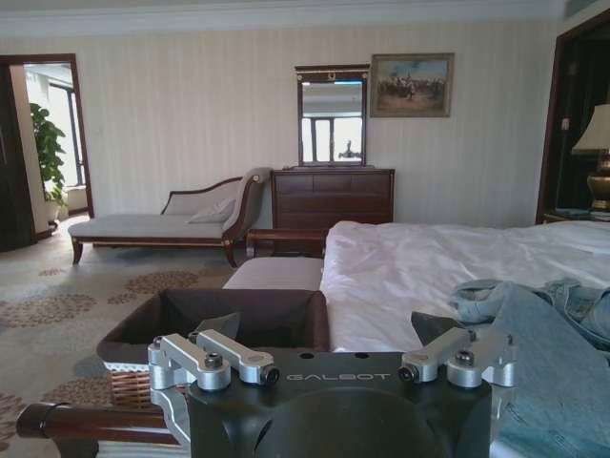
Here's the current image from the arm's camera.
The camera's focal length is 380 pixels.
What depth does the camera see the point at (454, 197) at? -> Around 396.0cm.
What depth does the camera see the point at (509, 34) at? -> Around 362.3cm.
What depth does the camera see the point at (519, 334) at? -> Around 53.7cm.
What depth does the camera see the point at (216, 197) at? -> Around 392.8cm.
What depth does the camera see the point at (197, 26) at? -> Around 377.1cm.
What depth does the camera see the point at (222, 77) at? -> Around 385.4cm.
